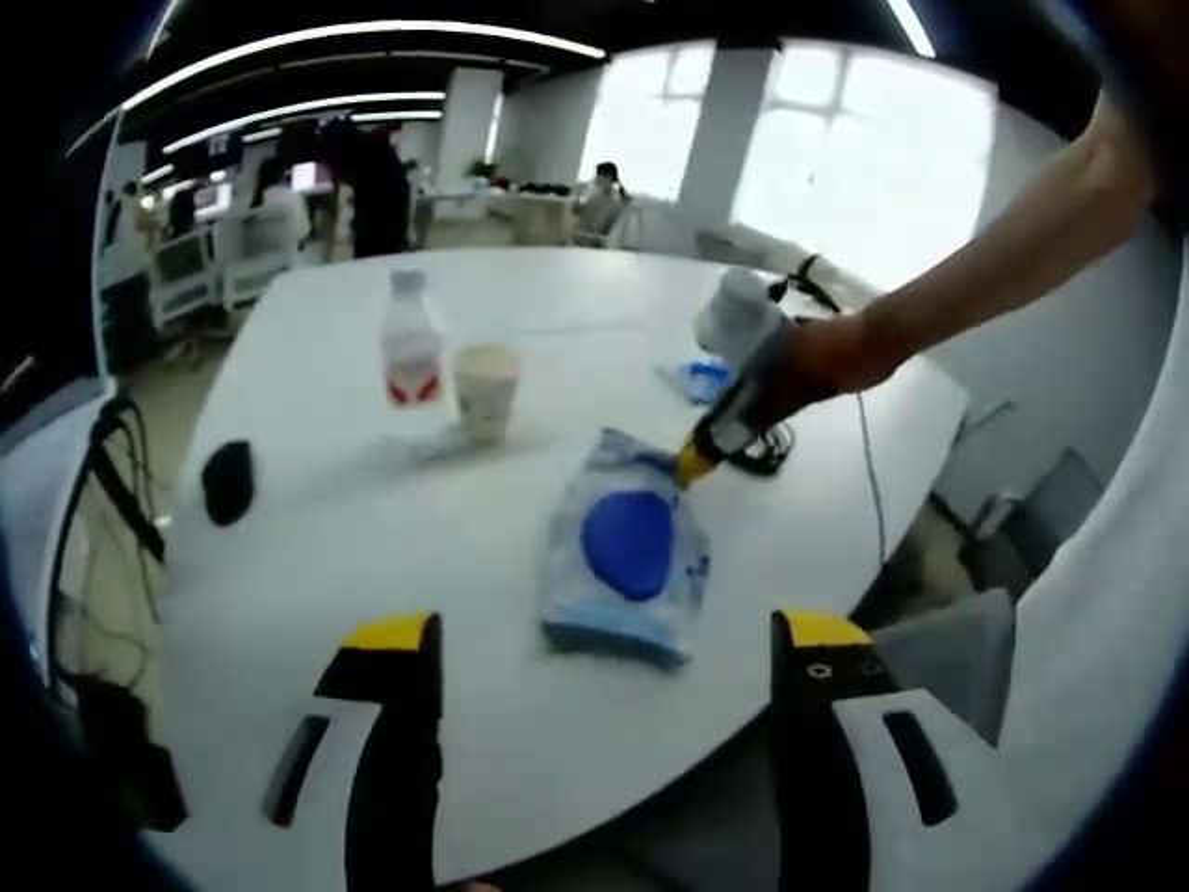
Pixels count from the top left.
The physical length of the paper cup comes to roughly 4 in.
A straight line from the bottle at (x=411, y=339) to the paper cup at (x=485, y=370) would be 3 in long.
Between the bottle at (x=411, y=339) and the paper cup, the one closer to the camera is the bottle.
